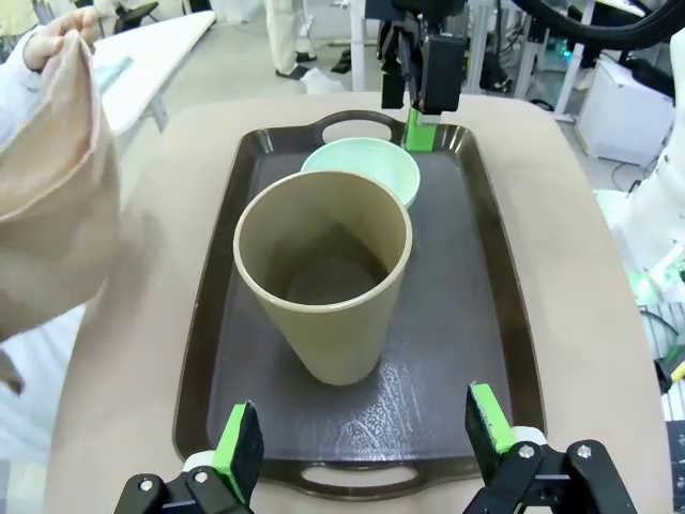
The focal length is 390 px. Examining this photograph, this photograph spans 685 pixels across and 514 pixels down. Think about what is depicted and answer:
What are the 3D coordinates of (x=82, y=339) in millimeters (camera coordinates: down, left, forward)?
(79, 269, 336)

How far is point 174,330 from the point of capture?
341 millimetres

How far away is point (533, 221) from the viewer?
1.313 feet

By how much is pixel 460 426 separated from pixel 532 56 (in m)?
1.925

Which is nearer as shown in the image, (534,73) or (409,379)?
(409,379)

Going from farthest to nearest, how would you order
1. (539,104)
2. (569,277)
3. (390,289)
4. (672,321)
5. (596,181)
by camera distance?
(539,104) > (596,181) > (672,321) > (569,277) > (390,289)

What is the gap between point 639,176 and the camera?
1.676 meters

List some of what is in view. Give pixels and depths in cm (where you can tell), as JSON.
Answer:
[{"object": "dark tray", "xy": [455, 343], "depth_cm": 32.4}, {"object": "brown tumbler", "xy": [323, 281]}]

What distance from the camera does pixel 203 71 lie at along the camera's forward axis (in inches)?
93.69

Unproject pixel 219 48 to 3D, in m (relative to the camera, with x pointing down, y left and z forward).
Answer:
(-1.644, 0.943, 2.575)

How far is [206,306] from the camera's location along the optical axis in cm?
33.1

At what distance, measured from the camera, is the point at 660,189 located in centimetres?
42.8

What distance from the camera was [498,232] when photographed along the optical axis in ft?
1.188

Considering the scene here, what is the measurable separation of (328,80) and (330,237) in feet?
6.510

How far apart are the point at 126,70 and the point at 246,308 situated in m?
0.742

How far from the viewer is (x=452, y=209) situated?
1.335 feet

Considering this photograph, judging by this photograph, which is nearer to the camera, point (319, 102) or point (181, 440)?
point (181, 440)

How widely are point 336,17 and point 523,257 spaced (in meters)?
3.018
